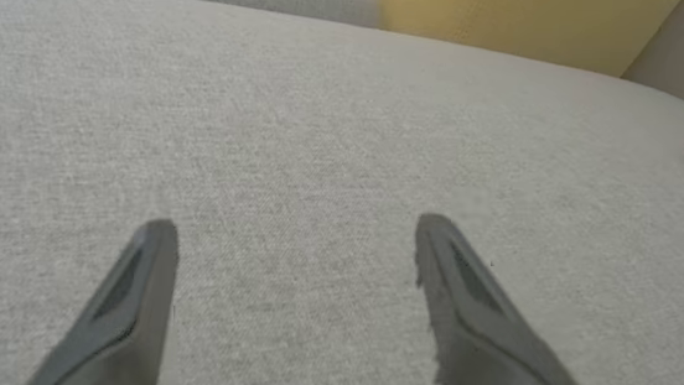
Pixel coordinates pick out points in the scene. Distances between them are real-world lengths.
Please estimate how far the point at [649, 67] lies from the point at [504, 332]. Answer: 0.792m
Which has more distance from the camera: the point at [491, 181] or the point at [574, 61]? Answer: The point at [574, 61]
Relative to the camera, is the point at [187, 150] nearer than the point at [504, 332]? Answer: Nope
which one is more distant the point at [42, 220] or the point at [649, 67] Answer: The point at [649, 67]
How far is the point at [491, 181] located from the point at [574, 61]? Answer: 0.493m
